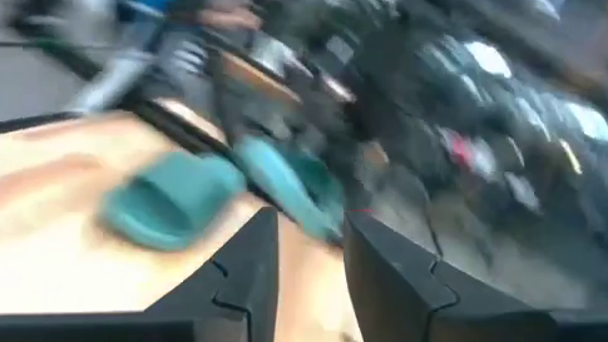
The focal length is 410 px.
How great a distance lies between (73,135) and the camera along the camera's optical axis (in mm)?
537

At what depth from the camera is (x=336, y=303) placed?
0.554 meters

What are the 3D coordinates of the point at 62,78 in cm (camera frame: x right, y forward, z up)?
(-41.2, 66.4, 15.8)

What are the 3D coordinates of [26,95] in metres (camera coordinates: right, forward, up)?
(-1.607, 2.249, 0.435)

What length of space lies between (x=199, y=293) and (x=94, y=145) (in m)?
0.558

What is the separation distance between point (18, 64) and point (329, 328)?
113.13 inches

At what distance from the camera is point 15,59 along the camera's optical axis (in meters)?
2.534

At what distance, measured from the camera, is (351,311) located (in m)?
0.559

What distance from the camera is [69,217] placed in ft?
1.329

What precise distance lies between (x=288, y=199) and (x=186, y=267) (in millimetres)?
272

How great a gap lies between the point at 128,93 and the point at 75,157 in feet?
0.682

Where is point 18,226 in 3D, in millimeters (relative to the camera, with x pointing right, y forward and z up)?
(-261, 359, -51)

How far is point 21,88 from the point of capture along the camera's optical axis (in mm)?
2289

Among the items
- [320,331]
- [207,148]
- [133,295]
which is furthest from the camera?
[207,148]

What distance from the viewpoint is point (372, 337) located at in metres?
0.087

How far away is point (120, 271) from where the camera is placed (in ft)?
1.266

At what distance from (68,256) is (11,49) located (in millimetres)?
3024

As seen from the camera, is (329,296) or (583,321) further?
(329,296)

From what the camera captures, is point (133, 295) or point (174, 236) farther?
point (174, 236)

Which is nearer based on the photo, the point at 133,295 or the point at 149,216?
the point at 133,295

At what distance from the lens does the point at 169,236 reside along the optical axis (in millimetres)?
436

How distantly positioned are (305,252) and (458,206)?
3.391m

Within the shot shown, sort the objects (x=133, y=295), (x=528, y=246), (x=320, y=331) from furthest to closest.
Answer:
(x=528, y=246), (x=320, y=331), (x=133, y=295)
